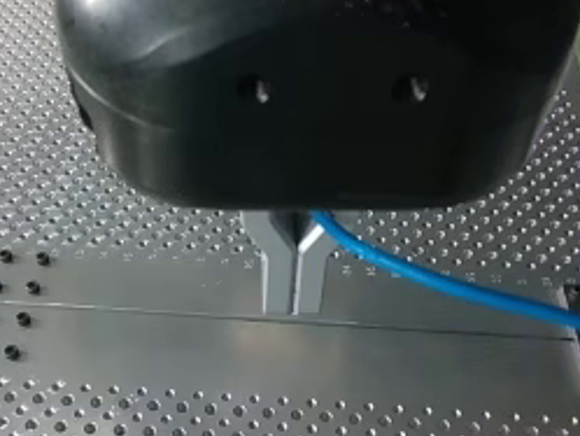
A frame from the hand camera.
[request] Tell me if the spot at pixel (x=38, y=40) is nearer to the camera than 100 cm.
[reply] yes
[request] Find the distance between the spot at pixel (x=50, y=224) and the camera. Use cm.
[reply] 58.8 cm from the camera.
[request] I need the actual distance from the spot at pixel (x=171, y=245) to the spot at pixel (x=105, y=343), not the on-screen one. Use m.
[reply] About 0.107 m.
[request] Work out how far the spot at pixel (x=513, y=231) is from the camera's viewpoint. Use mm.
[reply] I'd say 620 mm.
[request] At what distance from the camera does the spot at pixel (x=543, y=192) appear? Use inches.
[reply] 25.9 in from the camera.
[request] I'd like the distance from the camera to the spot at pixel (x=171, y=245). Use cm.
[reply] 58.3 cm, roughly.
